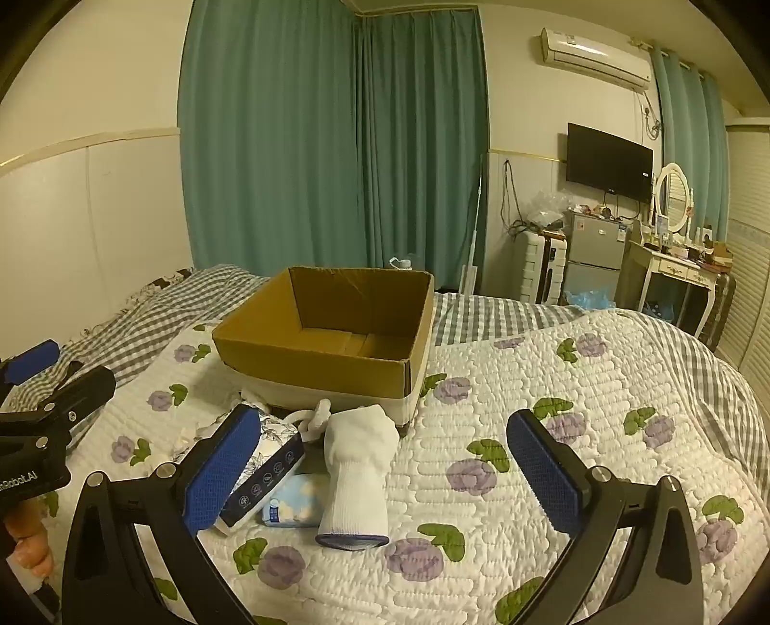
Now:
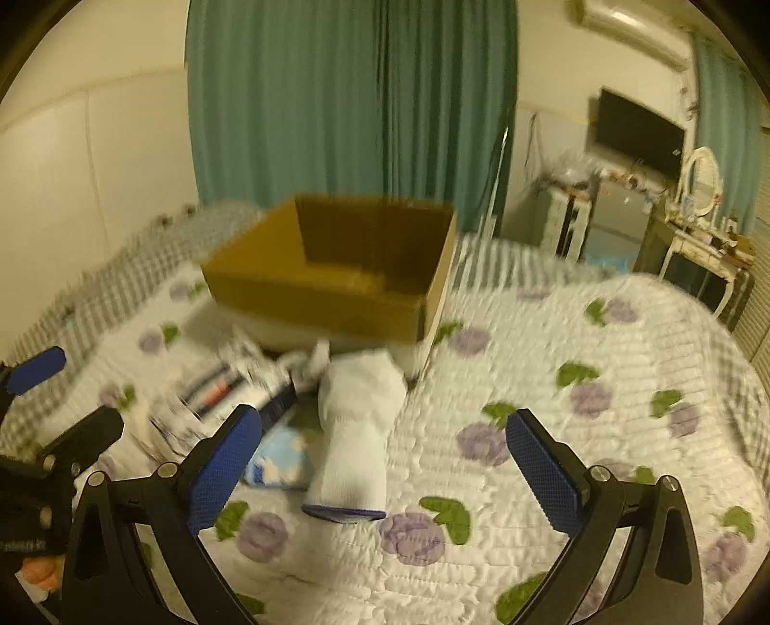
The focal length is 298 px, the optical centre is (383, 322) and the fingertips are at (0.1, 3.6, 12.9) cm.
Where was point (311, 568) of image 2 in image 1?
[326, 591]
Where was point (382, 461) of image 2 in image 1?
[383, 497]
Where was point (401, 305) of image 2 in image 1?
[388, 366]
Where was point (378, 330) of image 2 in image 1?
[370, 389]
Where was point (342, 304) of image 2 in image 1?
[338, 367]
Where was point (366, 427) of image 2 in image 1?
[366, 468]
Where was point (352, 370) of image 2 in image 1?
[351, 420]
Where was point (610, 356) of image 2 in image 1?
[584, 386]
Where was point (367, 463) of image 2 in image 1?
[370, 497]
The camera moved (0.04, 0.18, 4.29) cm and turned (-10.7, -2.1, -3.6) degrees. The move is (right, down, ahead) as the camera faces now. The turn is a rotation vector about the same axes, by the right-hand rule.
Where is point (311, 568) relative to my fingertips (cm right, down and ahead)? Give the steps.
In image 1: (326, 591)
Lens distortion: too large to triangulate
Depth by eye ≈ 14.4 cm
Right of the camera ≈ -4.9 cm
Down from the camera ≈ 16.5 cm
From the fingertips = (right, down, depth) − fingertips = (-4.9, 16.5, 14.4) − (0.1, 3.6, 12.9) = (-5.0, 12.9, 1.5) cm
Between the fingers? no
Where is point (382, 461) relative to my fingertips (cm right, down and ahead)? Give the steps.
In image 1: (383, 497)
Lens distortion: too large to triangulate
Depth by eye ≈ 19.5 cm
Right of the camera ≈ -0.1 cm
Down from the camera ≈ 9.9 cm
From the fingertips = (right, down, depth) − fingertips = (-0.1, 9.9, 19.5) − (0.1, 3.6, 12.9) = (-0.2, 6.3, 6.6) cm
Between the fingers? no
